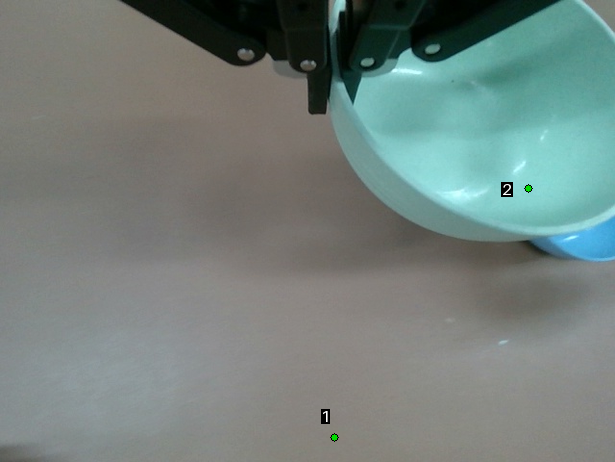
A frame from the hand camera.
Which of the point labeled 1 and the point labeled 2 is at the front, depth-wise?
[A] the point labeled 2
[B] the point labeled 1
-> [A] the point labeled 2
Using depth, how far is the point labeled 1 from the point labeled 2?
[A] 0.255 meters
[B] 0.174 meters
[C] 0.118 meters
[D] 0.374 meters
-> [A] 0.255 meters
